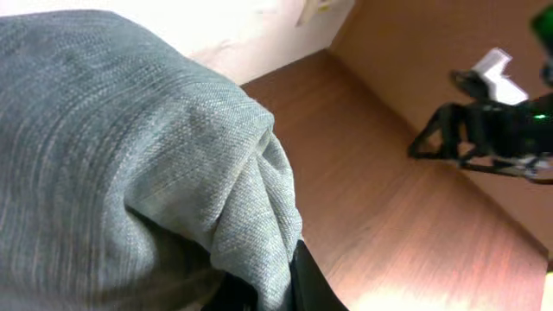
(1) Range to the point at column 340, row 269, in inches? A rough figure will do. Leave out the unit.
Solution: 20
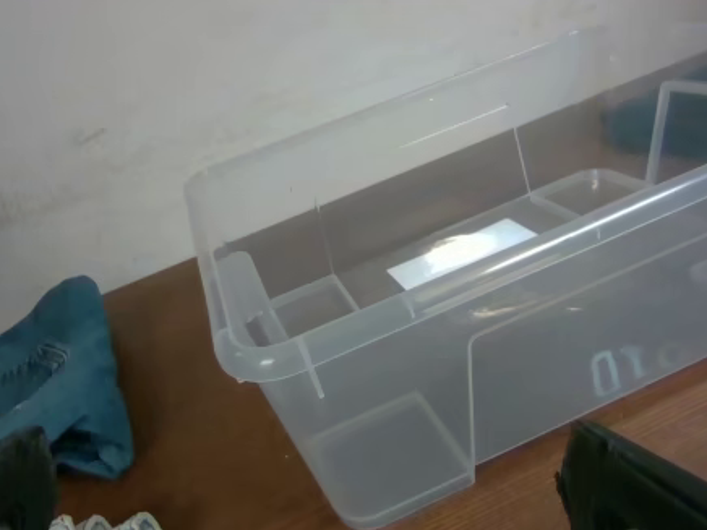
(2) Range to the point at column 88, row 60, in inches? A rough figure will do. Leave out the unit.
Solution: 20
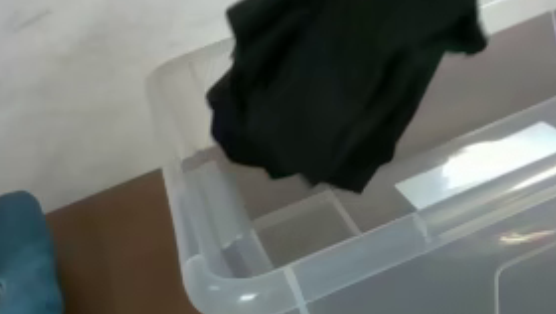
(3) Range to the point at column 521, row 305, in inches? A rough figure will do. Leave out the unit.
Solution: 10
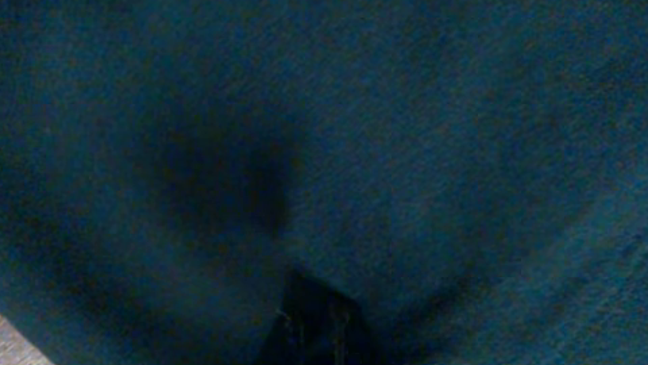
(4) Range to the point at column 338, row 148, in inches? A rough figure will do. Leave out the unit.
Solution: 4
